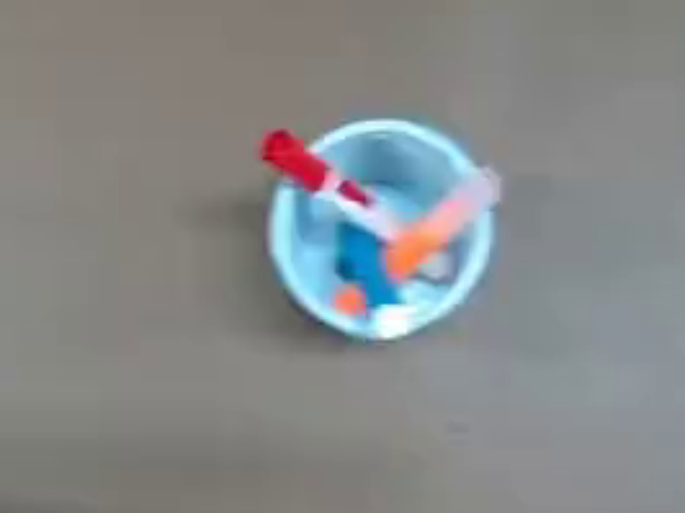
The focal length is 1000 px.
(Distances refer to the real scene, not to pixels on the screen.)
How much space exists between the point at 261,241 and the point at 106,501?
160mm

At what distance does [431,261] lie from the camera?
17.98 inches

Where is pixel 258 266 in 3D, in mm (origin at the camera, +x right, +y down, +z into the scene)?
(-44, 6, 522)

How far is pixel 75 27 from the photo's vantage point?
0.547 metres

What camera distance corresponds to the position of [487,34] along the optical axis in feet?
1.744

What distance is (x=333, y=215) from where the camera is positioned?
46.4 cm

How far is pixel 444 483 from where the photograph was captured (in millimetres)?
501

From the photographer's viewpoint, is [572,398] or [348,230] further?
[572,398]

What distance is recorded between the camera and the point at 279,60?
537 millimetres

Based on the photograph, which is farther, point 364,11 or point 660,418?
point 364,11

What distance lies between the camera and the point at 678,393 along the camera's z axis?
0.501 meters

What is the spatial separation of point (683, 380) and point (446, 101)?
183mm

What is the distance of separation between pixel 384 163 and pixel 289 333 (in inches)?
4.30

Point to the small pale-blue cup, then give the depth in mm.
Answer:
(310, 259), 455 mm

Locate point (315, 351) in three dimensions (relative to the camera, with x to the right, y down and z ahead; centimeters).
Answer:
(-1.4, 5.0, 51.5)

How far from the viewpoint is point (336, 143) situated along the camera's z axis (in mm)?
431

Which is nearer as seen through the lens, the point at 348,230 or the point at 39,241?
the point at 348,230

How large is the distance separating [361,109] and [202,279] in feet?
0.394
